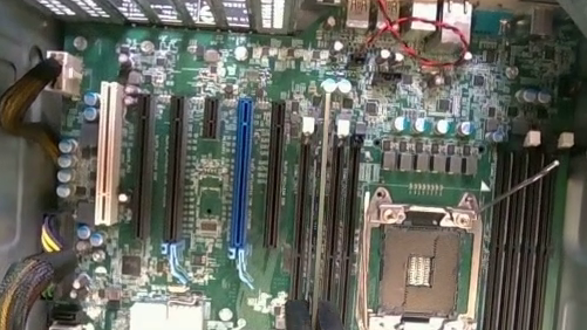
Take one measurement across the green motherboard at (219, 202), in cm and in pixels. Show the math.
True size ≈ 27.1 cm
Edge pixels: (62, 208), (493, 193)
Size in the image = sqrt((493 - 62)^2 + (208 - 193)^2) = 431 px
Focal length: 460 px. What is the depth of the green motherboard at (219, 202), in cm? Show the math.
Distance = focal length * true size / size in the image = 460 * 27.1 / 431 = 28.9 cm
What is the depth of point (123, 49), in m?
0.284
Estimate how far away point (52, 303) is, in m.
0.288
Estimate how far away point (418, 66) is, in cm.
28.7
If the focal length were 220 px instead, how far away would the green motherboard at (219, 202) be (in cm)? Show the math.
Distance = focal length * true size / size in the image = 220 * 27.1 / 431 = 13.8 cm
